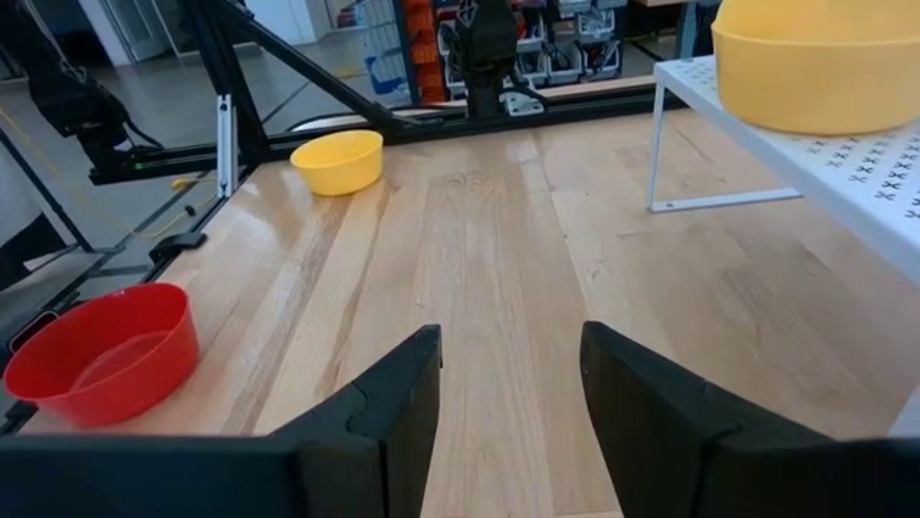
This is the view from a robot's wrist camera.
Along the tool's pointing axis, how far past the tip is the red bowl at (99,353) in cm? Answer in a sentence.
The forward distance from the fingertips along the tool axis to the red bowl is 23.1 centimeters.
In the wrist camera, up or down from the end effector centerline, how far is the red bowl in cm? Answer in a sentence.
Looking through the wrist camera, the vertical separation between the gripper's forward line and the red bowl is 14.6 centimeters down.
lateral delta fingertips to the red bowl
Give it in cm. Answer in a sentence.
For the fingers to line up with the red bowl, the hand should shift 30.6 centimeters left.
